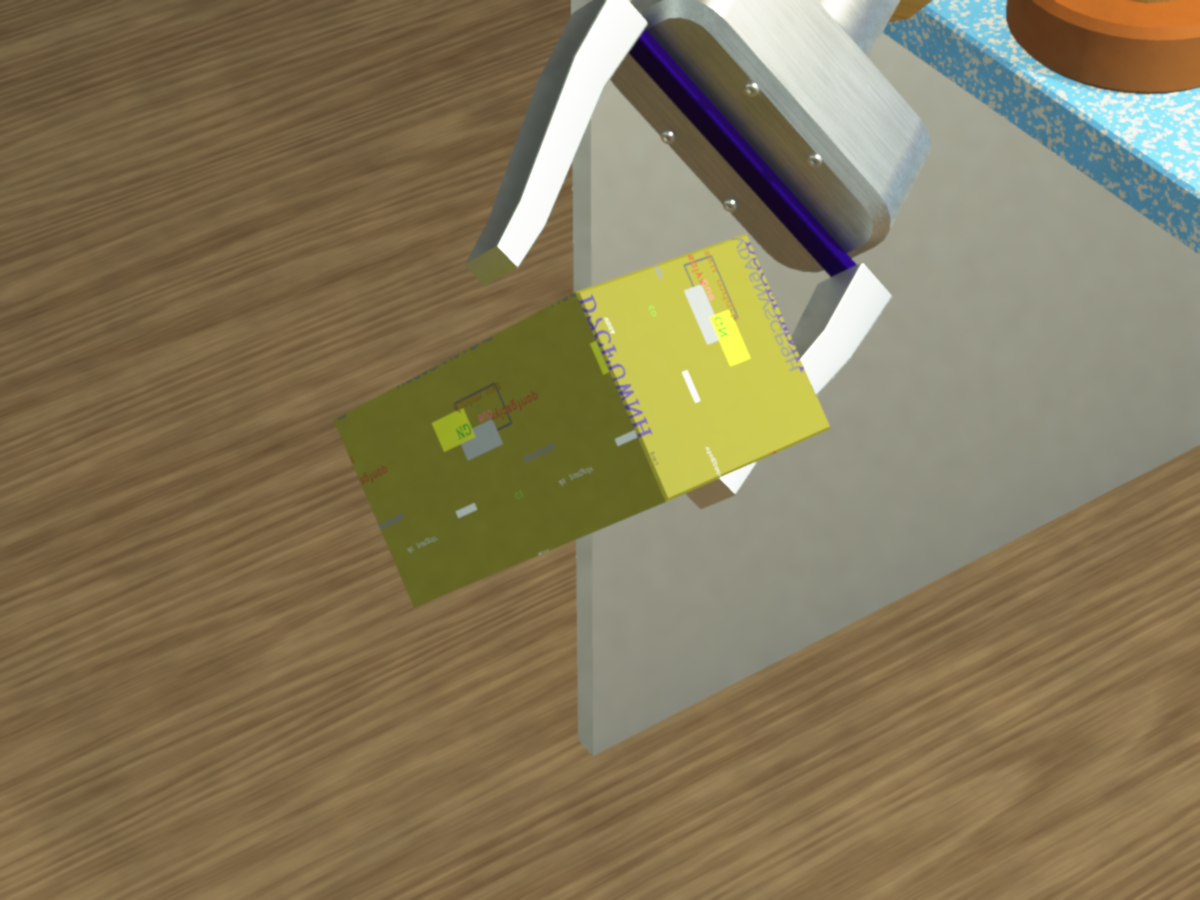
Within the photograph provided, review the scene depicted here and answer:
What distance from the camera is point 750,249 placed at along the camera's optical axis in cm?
78.1

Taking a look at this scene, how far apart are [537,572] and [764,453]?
1267 mm

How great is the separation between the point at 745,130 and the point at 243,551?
1.22 metres

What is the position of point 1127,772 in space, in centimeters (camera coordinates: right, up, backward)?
(38.6, -23.6, -186.0)

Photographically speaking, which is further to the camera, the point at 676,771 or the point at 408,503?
the point at 676,771

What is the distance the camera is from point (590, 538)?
5.673 feet

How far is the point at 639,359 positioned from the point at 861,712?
47.41 inches

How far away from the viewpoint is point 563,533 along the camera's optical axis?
75.8 cm

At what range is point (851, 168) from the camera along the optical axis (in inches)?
34.66

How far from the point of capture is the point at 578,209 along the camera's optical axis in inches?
61.37

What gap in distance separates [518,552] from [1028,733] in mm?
1180

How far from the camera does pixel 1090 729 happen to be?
1891mm

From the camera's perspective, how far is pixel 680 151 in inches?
35.50

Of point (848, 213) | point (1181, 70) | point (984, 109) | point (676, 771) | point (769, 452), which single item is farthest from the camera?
point (676, 771)

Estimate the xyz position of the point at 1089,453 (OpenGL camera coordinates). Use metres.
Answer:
(0.392, -0.003, -2.038)

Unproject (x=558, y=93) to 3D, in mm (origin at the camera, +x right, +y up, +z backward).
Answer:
(-13, 116, -826)

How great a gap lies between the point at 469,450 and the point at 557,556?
125.8 cm

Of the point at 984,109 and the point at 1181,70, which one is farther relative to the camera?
the point at 984,109

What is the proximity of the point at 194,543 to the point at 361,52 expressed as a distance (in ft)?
2.40

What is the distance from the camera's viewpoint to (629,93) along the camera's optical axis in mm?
892

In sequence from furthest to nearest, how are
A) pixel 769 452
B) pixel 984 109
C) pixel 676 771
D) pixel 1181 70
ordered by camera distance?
pixel 676 771, pixel 984 109, pixel 1181 70, pixel 769 452

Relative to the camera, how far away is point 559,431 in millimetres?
748
